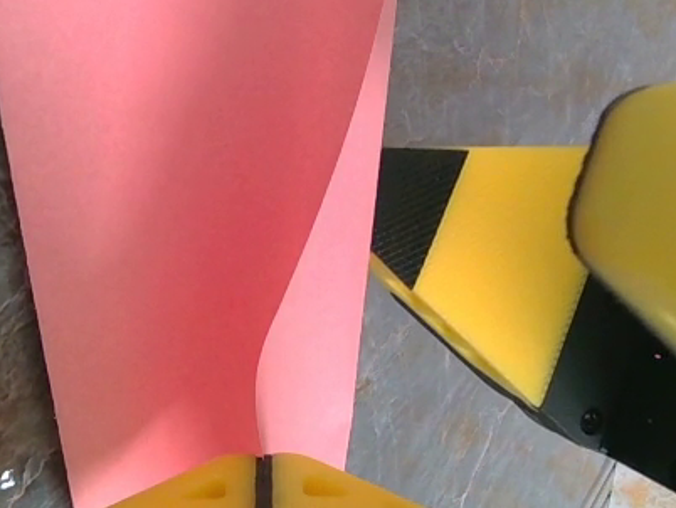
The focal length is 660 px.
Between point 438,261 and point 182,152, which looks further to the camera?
point 438,261

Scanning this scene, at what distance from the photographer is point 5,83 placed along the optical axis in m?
0.075

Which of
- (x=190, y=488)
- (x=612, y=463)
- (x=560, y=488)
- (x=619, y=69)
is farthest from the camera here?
(x=612, y=463)

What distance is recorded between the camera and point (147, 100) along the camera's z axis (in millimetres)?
91

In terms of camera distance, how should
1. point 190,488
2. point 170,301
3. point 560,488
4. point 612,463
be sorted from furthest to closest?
1. point 612,463
2. point 560,488
3. point 170,301
4. point 190,488

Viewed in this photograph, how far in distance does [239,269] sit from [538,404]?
2.82 inches

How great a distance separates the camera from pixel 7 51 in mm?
74

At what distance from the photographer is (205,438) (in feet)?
0.363

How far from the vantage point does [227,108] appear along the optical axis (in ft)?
0.340

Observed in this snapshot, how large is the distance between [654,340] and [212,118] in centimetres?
10.4

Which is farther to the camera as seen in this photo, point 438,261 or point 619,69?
point 619,69

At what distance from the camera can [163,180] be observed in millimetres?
96

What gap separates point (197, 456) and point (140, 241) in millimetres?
40

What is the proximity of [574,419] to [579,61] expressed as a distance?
0.607ft

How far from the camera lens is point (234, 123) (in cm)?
10.5

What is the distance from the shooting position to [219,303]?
0.108 meters

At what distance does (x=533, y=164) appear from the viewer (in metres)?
0.134

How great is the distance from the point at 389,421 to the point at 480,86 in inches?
3.96

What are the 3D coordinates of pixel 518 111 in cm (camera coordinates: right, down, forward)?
(6.0, -4.8, 23.1)

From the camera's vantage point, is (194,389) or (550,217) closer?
(194,389)

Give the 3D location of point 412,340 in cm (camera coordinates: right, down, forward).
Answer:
(2.1, 2.5, 19.4)

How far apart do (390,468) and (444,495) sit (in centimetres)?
5.8

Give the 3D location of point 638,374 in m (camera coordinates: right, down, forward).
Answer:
(0.062, 0.025, 0.147)
